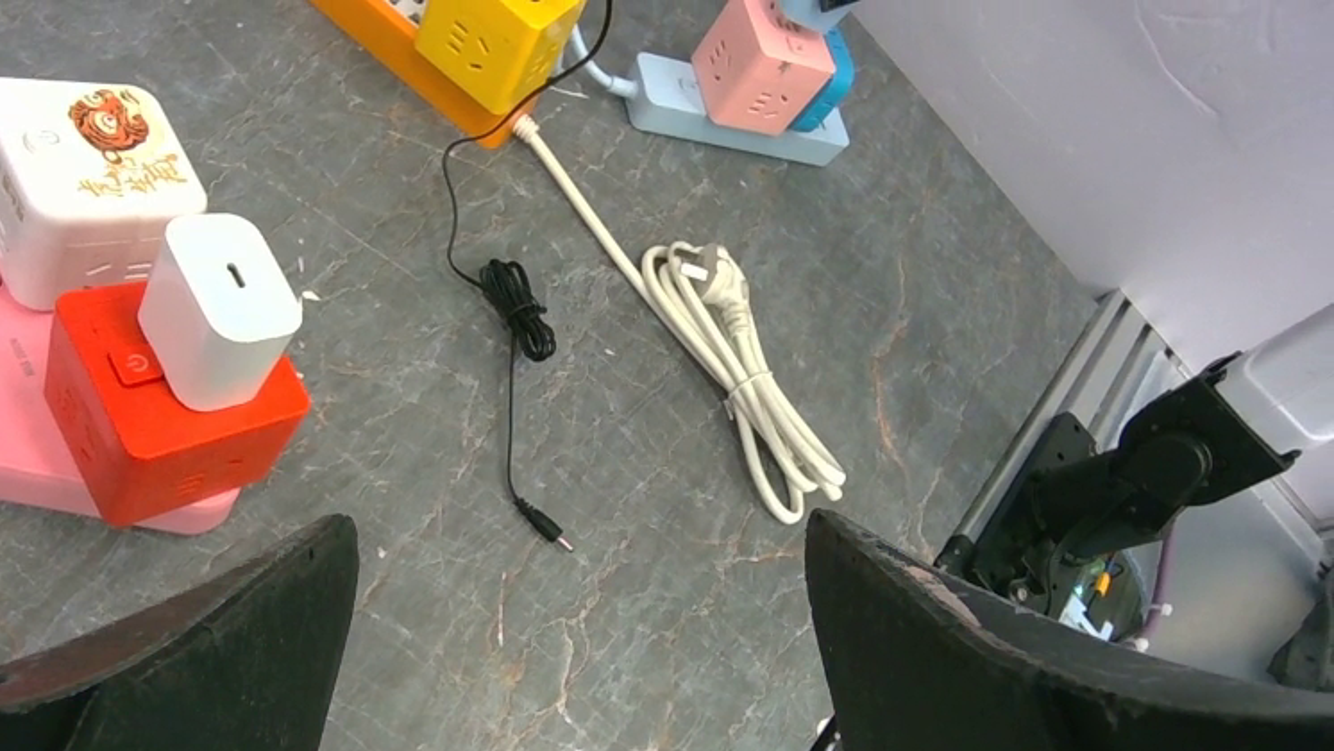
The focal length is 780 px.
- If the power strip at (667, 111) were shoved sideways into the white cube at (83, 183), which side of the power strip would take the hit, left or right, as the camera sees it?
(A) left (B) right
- (A)
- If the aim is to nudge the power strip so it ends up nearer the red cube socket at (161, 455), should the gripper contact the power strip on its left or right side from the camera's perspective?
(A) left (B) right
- (B)
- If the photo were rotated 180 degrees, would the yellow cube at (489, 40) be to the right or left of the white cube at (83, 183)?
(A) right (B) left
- (B)
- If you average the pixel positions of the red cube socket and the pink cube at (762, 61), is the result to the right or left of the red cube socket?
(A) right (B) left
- (A)
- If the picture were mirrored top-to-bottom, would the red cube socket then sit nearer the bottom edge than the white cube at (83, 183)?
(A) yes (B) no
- (B)
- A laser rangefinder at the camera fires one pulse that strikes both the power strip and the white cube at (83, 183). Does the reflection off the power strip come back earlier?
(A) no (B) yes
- (A)
